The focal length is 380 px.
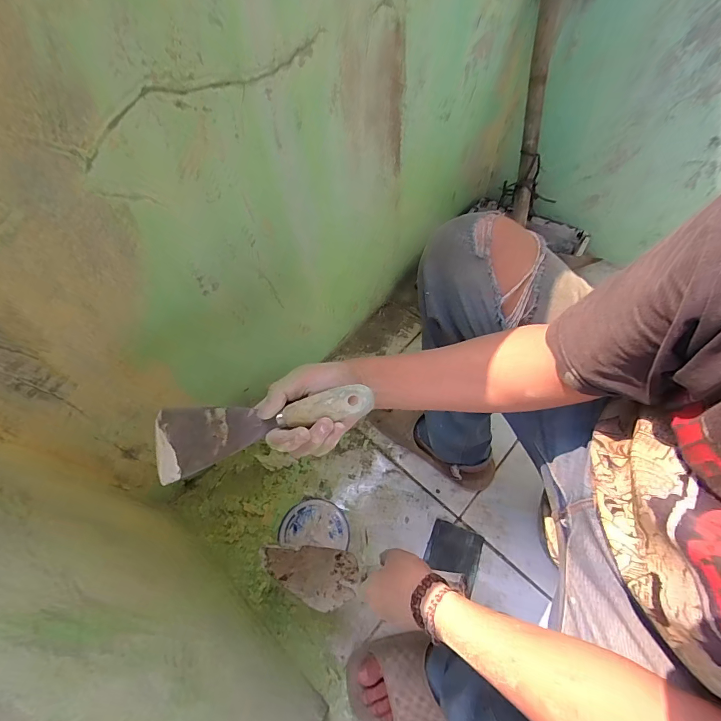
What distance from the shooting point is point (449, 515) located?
0.676 m

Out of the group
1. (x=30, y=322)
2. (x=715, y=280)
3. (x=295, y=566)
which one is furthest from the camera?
(x=295, y=566)

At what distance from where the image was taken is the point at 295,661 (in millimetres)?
573

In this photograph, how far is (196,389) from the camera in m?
0.586

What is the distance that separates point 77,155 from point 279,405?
27.1 cm

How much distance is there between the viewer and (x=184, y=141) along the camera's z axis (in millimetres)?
376

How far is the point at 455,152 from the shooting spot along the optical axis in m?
0.844

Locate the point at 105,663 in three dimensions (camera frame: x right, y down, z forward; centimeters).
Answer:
(-18.6, 22.1, 27.7)

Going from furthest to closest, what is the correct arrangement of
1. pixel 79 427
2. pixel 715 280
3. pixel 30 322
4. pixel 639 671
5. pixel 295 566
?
pixel 295 566
pixel 79 427
pixel 30 322
pixel 639 671
pixel 715 280

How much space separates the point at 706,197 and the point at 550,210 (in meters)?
0.297

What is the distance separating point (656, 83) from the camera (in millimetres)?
742

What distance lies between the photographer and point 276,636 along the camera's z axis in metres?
0.593

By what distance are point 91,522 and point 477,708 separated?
1.556 feet

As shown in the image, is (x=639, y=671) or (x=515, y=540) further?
(x=515, y=540)

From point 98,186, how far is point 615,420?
541 millimetres

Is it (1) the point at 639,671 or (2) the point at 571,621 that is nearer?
(1) the point at 639,671

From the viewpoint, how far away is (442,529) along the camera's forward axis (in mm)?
661

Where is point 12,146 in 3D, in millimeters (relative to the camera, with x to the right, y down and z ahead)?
(-263, -162, 287)

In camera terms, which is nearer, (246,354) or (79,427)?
(79,427)

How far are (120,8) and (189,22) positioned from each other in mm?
56

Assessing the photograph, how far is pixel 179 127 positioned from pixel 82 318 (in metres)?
0.217

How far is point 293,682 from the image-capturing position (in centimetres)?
52.0

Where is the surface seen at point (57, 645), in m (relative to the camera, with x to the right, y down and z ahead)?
(-0.204, 0.192, 0.256)
